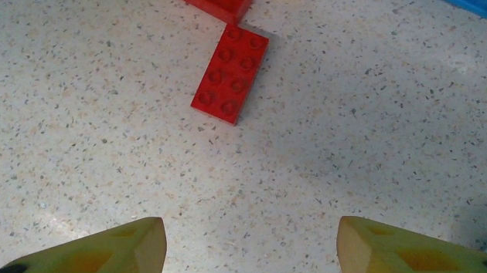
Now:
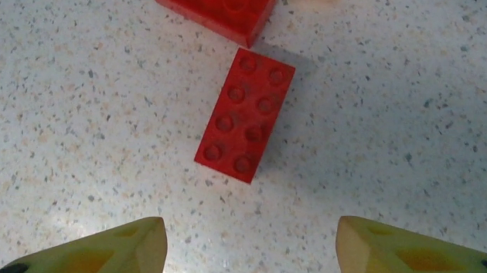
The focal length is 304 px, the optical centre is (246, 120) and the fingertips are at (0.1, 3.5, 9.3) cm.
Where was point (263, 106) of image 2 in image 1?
[245, 64]
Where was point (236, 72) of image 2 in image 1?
[224, 40]
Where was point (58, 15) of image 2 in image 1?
out of view
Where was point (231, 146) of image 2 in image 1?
[220, 94]
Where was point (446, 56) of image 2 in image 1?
[381, 38]
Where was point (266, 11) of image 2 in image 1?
out of view
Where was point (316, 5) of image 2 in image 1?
out of view
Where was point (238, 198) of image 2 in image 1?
[223, 141]
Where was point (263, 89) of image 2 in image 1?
[245, 53]
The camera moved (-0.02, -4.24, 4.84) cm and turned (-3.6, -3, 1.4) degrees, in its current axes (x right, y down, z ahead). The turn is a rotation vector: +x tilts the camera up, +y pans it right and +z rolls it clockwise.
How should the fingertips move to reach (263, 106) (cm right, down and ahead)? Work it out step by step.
Match in image 1: (245, 64)
Lens distortion: small
Corrected for the turn = (245, 64) rotated by (3.6, 3, -1.4) degrees = (259, 44)
Disparity in y = 44 - 106 = -62 px
Pixels from centre = 44 - 120 = -76 px
Depth = (focal length × move down - pixels from centre × move ahead) / disparity = (304 × (-4.24) - (-76) × 4.84) / (-62) = (-1288.96 - (-367.84)) / (-62) = -921.12 / (-62) = 14.9 cm
Right of the camera = (x - centre x) × depth / focal length = (263 - 246) × 14.9 / 304 = 0.8 cm
Down from the camera = (y - centre y) × depth / focal length = (106 - 120) × 14.9 / 304 = -0.7 cm
Offset = (right, down, depth) - fingertips = (0.8, -0.7, 14.9) - (0.1, 3.5, 9.3) = (0.7, -4.2, 5.6) cm
Would closing now pinch that exact spot? no
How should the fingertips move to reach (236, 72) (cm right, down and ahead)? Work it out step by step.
Match in image 1: (224, 40)
Lens distortion: small
Corrected for the turn = (224, 40) rotated by (3.6, 3, -1.4) degrees = (237, 20)
Disparity in y = 20 - 72 = -52 px
Pixels from centre = 20 - 120 = -100 px
Depth = (focal length × move down - pixels from centre × move ahead) / disparity = (304 × (-4.24) - (-100) × 4.84) / (-52) = (-1288.96 - (-484)) / (-52) = -804.96 / (-52) = 15.5 cm
Right of the camera = (x - centre x) × depth / focal length = (236 - 246) × 15.5 / 304 = -0.5 cm
Down from the camera = (y - centre y) × depth / focal length = (72 - 120) × 15.5 / 304 = -2.4 cm
Offset = (right, down, depth) - fingertips = (-0.5, -2.4, 15.5) - (0.1, 3.5, 9.3) = (-0.6, -5.9, 6.2) cm
Would closing now pinch that exact spot? no
